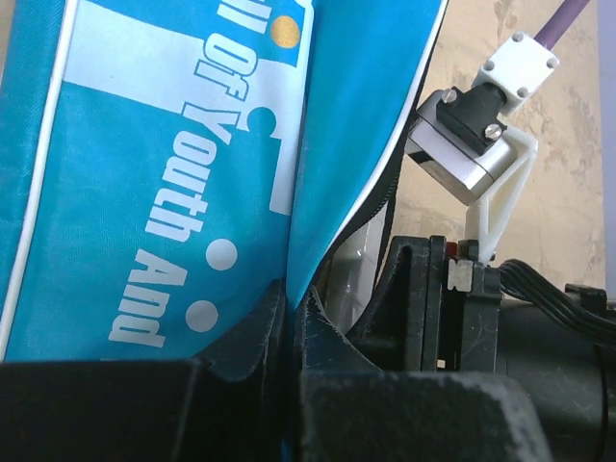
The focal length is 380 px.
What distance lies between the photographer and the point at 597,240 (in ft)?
1.734

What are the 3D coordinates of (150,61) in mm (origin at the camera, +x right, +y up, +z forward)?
(-58, 61, 131)

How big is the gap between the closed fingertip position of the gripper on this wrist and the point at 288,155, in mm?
56

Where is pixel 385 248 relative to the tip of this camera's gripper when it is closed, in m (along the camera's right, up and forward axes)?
(0.050, 0.016, 0.074)

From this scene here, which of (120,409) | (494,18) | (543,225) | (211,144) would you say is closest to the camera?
(120,409)

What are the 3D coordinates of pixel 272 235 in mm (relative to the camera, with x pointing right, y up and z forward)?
(-16, 0, 146)

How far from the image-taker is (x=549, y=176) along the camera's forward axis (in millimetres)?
429

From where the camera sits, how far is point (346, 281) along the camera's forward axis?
0.678ft

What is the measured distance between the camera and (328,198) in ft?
0.425

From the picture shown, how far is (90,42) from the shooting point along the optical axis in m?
0.123

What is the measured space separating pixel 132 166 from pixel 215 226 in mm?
35

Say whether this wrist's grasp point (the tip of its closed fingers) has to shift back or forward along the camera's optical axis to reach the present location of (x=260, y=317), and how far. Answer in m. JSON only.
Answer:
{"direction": "back", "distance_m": 0.040}

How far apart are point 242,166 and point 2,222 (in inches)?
3.11

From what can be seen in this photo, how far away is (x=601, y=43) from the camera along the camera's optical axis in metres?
0.557

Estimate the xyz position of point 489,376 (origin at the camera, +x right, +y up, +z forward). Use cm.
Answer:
(1.6, -1.3, 3.3)

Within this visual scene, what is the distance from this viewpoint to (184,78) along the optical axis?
136mm

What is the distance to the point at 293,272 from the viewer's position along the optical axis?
127mm

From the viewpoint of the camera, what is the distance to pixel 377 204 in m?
0.136

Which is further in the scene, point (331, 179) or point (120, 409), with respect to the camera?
point (331, 179)

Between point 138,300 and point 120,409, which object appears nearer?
point 120,409

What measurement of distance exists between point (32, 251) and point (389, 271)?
0.385ft

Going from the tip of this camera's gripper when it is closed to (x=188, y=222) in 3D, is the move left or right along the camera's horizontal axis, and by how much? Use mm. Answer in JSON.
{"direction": "left", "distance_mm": 37}

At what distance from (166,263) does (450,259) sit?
96mm

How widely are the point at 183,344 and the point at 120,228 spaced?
46mm

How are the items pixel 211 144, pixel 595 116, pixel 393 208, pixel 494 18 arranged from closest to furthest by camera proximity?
pixel 211 144 → pixel 393 208 → pixel 494 18 → pixel 595 116

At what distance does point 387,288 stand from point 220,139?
0.082 m

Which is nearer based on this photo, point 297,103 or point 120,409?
point 120,409
